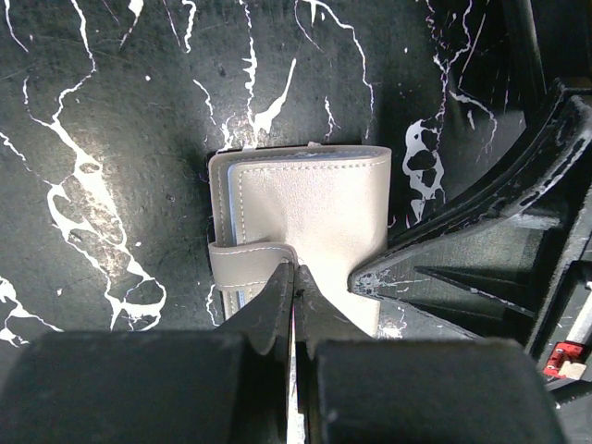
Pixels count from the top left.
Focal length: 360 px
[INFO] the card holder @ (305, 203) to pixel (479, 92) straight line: 11.7 cm
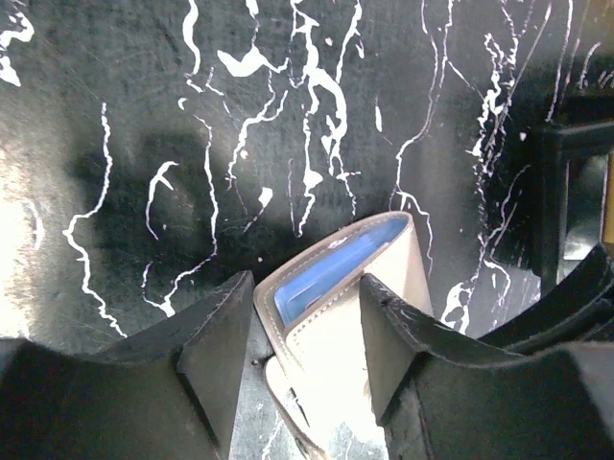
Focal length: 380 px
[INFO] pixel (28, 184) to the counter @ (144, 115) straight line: 3.9 cm
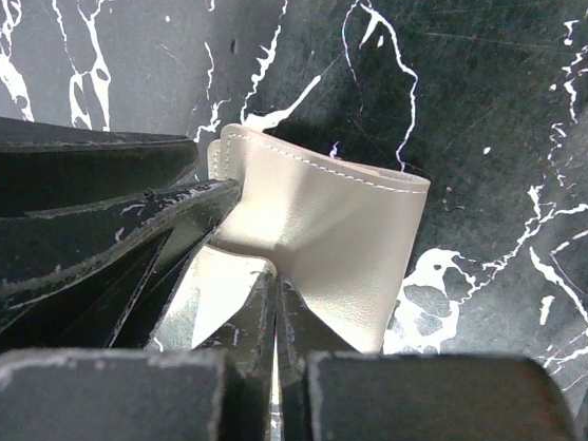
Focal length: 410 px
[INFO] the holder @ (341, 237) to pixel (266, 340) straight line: 6.1 cm
